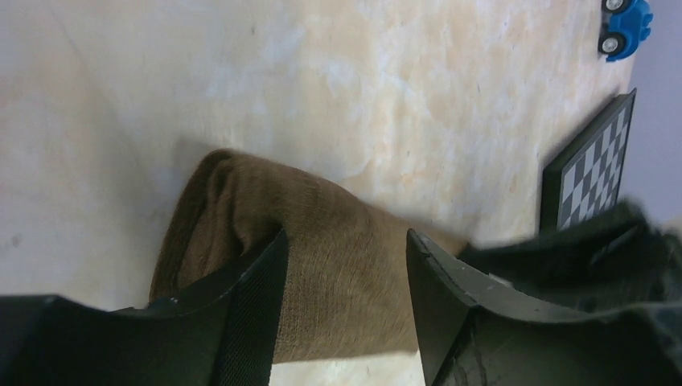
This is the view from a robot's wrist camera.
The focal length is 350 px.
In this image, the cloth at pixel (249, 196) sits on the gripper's left.
